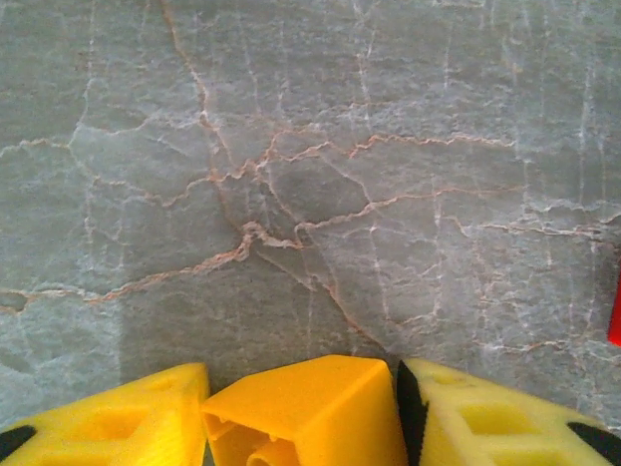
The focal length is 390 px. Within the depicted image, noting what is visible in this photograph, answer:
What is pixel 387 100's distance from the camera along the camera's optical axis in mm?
95

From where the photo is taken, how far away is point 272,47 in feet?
0.302

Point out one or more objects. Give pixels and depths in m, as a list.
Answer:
- yellow brick (304, 415): 0.070 m

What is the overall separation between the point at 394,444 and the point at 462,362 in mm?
29

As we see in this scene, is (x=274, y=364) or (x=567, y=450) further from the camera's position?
(x=274, y=364)

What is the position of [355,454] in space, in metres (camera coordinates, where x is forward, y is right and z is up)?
(0.074, 0.009, -0.042)

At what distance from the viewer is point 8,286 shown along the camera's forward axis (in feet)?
0.291

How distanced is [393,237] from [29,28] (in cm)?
9.7

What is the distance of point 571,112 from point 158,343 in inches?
4.61

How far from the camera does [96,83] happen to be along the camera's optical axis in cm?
8.9

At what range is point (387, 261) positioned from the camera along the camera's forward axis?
0.317 ft

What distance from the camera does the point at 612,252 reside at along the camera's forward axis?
0.334 feet

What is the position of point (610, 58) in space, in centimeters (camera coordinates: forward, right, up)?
(10.0, 7.6, 4.4)

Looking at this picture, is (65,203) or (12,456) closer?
(12,456)

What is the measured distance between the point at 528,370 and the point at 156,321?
0.310ft

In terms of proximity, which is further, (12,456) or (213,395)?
(213,395)

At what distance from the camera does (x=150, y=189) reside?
0.091 meters

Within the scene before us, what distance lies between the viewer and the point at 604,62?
0.327 ft
